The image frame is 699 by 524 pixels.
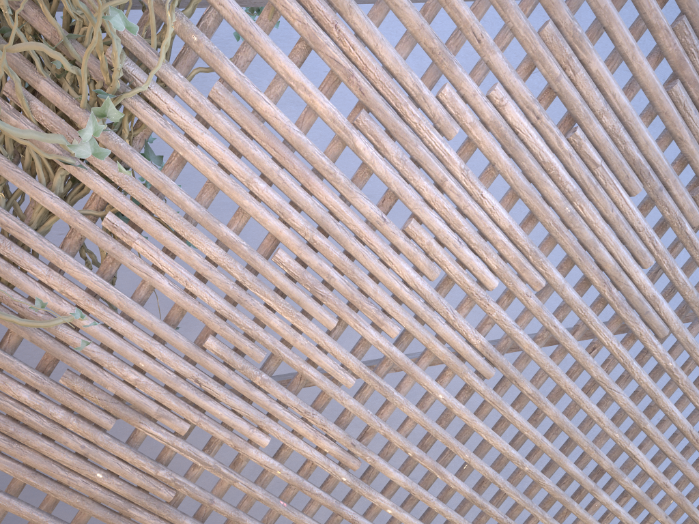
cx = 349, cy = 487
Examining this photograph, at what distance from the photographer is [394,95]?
1.14 metres

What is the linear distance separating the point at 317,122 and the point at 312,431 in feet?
5.27

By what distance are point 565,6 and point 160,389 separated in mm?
1168

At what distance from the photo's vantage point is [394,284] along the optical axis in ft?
4.21

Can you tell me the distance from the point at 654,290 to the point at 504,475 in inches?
65.2

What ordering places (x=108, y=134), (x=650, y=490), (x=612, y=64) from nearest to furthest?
(x=108, y=134) → (x=612, y=64) → (x=650, y=490)

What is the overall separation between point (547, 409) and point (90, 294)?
3.77ft

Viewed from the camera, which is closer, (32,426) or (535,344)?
(32,426)

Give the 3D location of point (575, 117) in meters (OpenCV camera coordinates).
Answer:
(0.51, -0.84, 1.27)

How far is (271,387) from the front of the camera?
1295 millimetres

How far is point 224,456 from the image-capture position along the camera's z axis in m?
2.76

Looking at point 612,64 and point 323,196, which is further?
point 612,64

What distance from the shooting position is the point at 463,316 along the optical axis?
4.68 feet

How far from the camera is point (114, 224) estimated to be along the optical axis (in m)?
1.09

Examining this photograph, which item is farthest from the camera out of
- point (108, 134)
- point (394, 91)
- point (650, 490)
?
point (650, 490)

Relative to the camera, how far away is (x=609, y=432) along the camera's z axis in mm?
1621

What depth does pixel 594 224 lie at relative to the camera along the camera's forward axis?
1.36 m

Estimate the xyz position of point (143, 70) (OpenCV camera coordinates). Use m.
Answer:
(-0.38, -0.77, 1.04)

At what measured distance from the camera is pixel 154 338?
1.25 m

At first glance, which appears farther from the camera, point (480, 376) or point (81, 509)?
point (480, 376)

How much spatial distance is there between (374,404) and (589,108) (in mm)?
1636

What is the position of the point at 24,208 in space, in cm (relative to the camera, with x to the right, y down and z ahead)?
(-128, -110, 222)

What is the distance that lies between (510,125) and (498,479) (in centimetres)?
85
